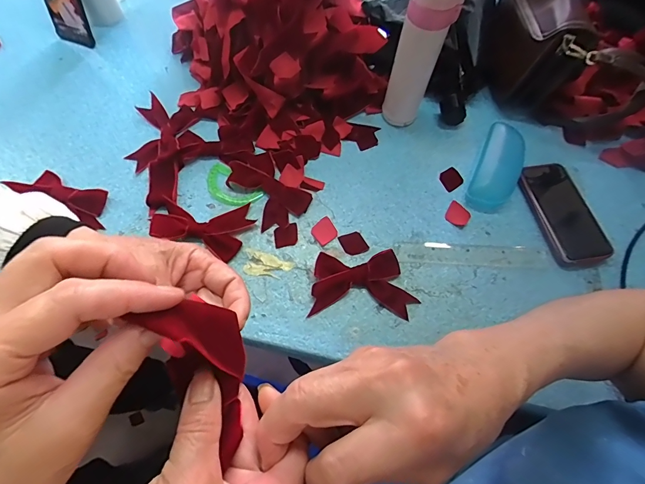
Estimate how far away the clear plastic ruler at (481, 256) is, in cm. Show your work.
Edge pixels: (394, 251), (549, 260)
True size ~ 21.9 cm
Size in the image = sqrt((549 - 394)**2 + (260 - 251)**2) = 155 px
Focal length ~ 370 px
Distance from the camera = focal length * true size / size in the image = 370 * 21.9 / 155 = 52.3 cm
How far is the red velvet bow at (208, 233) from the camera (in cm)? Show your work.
Edge pixels: (152, 215), (241, 247)
True size ~ 13.3 cm
Size in the image = sqrt((241 - 152)**2 + (247 - 215)**2) = 95 px
Distance from the camera = focal length * true size / size in the image = 370 * 13.3 / 95 = 51.8 cm
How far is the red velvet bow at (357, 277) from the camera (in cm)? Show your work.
Edge pixels: (311, 295), (417, 299)
True size ~ 14.1 cm
Size in the image = sqrt((417 - 311)**2 + (299 - 295)**2) = 106 px
Distance from the camera = focal length * true size / size in the image = 370 * 14.1 / 106 = 49.2 cm
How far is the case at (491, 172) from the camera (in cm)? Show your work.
Edge pixels: (513, 126), (481, 212)
True size ~ 13.9 cm
Size in the image = sqrt((513 - 481)**2 + (212 - 126)**2) = 92 px
Distance from the camera = focal length * true size / size in the image = 370 * 13.9 / 92 = 55.9 cm
